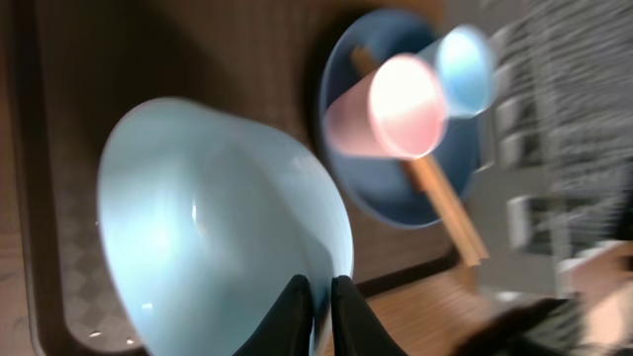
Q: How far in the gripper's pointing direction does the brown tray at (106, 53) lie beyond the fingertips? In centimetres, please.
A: About 16.6 cm.
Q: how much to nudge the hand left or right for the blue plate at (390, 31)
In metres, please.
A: Right 0.070 m.
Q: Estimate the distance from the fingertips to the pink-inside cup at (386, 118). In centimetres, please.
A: About 17.0 cm.
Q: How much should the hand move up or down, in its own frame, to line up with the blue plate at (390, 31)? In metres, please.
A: Up 0.064 m.
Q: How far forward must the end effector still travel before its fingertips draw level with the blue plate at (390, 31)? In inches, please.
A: About 10.9 in.
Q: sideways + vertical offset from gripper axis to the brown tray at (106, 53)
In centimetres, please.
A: Left 14.8 cm and up 5.3 cm.
